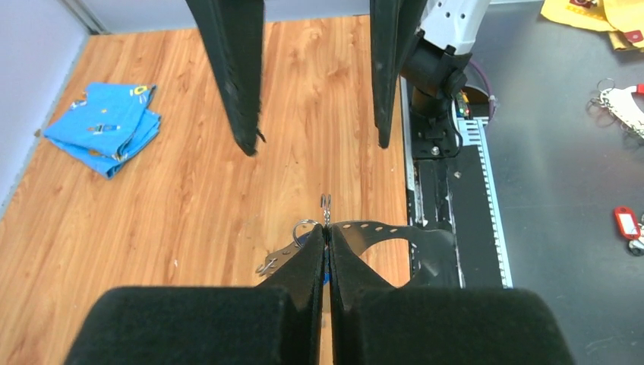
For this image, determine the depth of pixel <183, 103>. About 641 millimetres
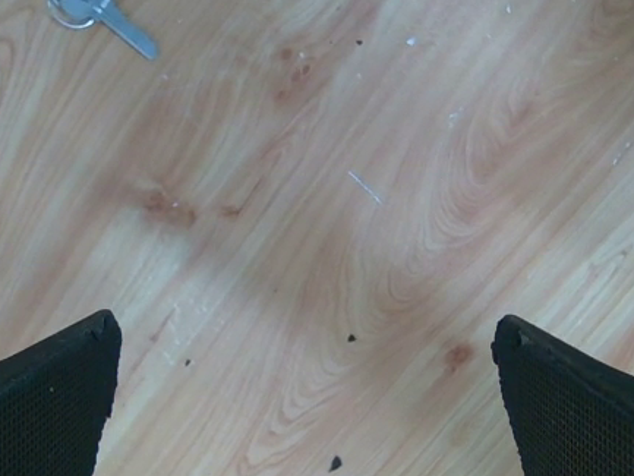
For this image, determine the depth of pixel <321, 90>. About 296 millimetres
